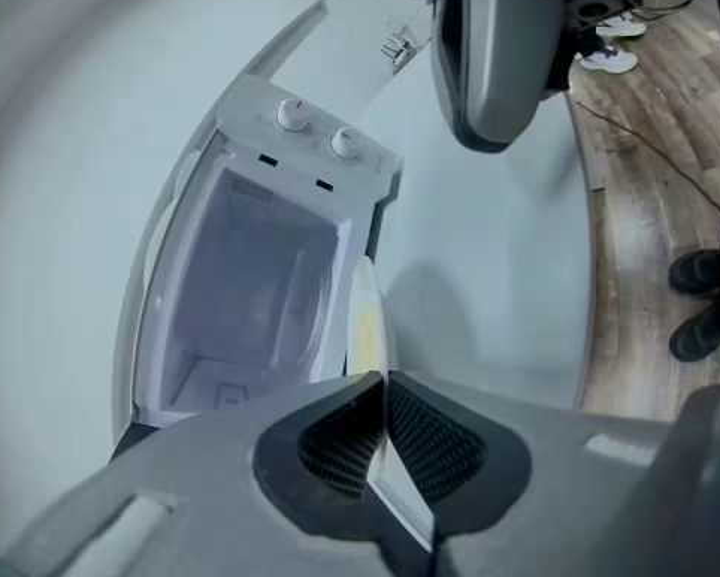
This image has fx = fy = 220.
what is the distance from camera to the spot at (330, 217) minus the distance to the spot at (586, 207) The spot at (330, 217) sits 21.8 centimetres further back.
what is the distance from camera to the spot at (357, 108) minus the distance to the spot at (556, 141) The spot at (357, 108) sits 152.3 centimetres further back.
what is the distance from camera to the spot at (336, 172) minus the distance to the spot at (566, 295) The spot at (336, 172) sits 17.0 centimetres further back.
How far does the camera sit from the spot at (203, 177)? Roughly 21.8 centimetres.
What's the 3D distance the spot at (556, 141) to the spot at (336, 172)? 25.1 centimetres or so.
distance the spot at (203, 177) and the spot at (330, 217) I'd say 17.2 centimetres.
